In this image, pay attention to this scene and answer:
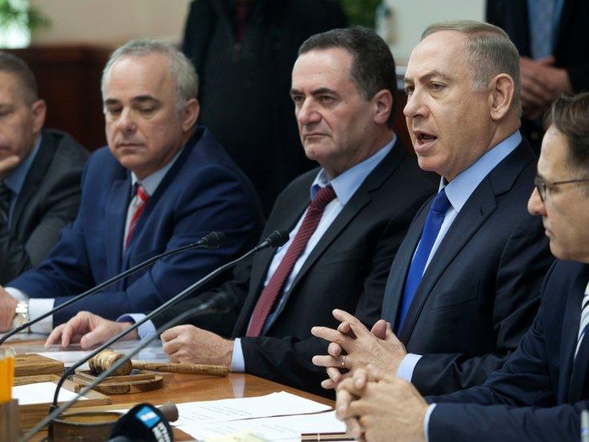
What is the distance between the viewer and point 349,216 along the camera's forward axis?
6367 millimetres

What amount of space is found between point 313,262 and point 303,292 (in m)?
0.09

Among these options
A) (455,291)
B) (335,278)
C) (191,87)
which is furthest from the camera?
(191,87)

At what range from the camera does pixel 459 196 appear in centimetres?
552

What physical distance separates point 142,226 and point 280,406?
2.79 meters

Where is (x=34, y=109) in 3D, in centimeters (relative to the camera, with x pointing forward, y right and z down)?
(925, -107, -46)

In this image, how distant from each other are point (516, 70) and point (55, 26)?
12.3 metres

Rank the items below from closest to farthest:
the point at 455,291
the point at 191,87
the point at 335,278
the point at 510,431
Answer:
the point at 510,431 → the point at 455,291 → the point at 335,278 → the point at 191,87

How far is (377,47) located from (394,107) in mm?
191

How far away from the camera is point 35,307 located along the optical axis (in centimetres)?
698

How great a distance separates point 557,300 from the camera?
4410 millimetres

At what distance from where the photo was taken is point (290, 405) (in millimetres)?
4813

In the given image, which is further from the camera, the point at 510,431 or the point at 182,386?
the point at 182,386

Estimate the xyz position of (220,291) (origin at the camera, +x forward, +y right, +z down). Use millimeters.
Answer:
(7106, -235, 221)

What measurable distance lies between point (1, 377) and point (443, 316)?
5.24ft

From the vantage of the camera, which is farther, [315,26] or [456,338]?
[315,26]

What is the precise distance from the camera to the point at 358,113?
6.73m

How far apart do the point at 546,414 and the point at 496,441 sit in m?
0.10

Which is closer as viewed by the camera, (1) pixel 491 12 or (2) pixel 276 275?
(2) pixel 276 275

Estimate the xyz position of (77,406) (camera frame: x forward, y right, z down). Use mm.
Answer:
(4633, -447, 383)

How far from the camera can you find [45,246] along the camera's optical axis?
848 centimetres

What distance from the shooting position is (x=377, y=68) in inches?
269

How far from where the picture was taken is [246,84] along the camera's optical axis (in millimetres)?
9281
